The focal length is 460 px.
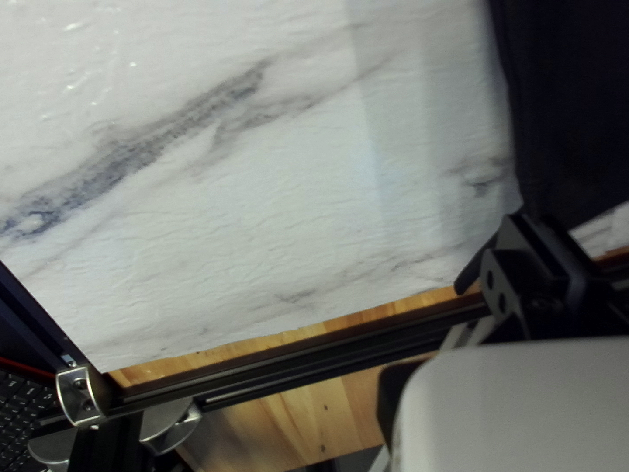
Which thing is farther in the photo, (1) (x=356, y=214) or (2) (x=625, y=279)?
(2) (x=625, y=279)

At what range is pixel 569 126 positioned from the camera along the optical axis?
0.207 m

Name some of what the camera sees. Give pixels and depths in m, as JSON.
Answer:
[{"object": "dark frame rail", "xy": [300, 358], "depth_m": 0.286}, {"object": "t-shirt", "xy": [615, 96], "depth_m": 0.204}]

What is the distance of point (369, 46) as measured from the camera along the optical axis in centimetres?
17.8

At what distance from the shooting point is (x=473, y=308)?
0.281 metres

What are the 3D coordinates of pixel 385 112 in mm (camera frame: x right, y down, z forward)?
(30, -53, 196)

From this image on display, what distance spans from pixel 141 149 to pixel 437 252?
156mm

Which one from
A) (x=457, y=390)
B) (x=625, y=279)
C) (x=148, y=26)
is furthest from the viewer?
(x=625, y=279)

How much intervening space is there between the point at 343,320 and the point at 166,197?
0.132 m

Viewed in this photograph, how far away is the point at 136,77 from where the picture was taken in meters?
0.174

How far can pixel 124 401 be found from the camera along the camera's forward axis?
0.289 m

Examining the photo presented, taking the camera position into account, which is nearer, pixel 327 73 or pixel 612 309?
pixel 612 309

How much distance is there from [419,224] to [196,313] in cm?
12.9

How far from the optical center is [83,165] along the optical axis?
0.192m

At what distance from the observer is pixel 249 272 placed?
24.0 centimetres

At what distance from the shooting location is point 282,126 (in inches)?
7.63

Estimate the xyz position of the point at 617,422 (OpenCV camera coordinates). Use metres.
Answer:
(0.043, 0.027, 0.063)

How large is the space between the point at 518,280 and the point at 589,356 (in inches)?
2.06
